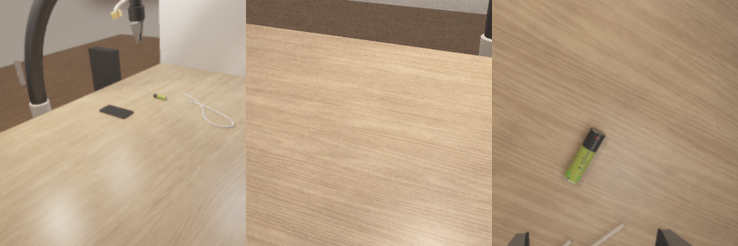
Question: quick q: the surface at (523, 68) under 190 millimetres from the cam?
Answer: No

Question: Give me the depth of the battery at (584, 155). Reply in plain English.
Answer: The camera depth at the battery at (584, 155) is 363 millimetres.

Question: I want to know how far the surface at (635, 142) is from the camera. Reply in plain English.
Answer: Measured from the camera, the surface at (635, 142) is 390 millimetres away.

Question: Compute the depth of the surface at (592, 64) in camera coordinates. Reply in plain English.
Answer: In this image, the depth of the surface at (592, 64) is roughly 352 millimetres.

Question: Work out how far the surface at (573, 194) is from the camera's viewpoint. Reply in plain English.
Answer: The camera sees the surface at (573, 194) at a depth of 395 millimetres.

